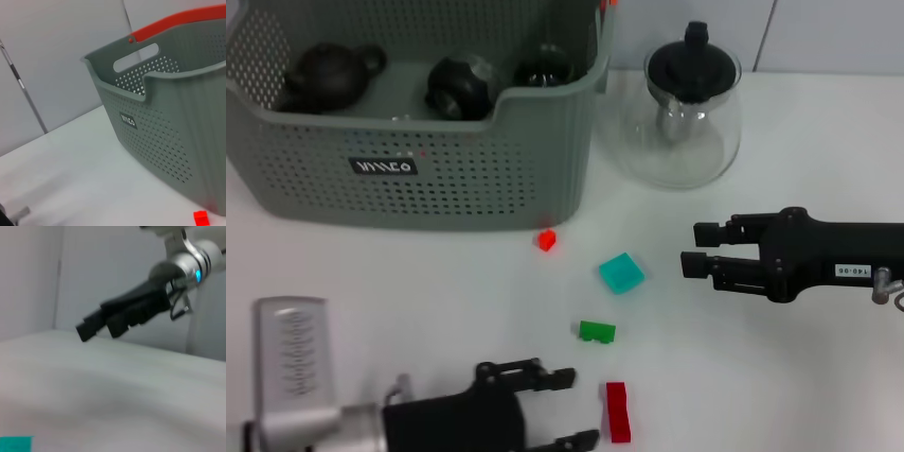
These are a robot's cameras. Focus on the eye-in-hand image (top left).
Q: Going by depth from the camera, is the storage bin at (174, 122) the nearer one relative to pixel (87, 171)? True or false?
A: true
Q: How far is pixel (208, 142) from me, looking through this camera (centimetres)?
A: 30.1 centimeters
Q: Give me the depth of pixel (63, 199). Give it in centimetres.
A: 51.4 centimeters
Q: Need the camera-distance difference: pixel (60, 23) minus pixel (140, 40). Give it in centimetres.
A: 15.8 centimeters
